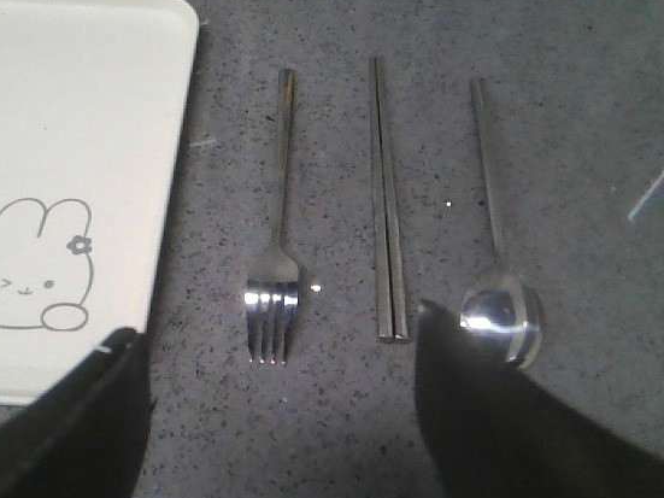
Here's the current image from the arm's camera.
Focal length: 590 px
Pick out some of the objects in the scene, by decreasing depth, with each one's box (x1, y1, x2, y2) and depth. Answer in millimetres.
1. metal fork: [245, 69, 299, 365], 281 mm
2. metal spoon: [460, 78, 543, 368], 276 mm
3. metal chopstick: [370, 55, 410, 342], 273 mm

